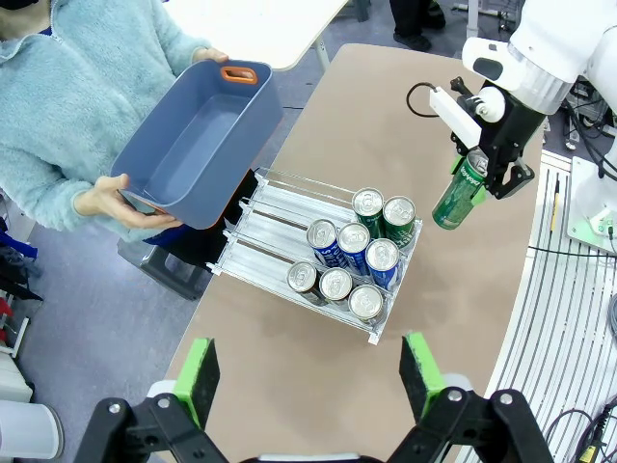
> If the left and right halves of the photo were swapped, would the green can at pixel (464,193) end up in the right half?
No
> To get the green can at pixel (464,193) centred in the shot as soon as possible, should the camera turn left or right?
Right
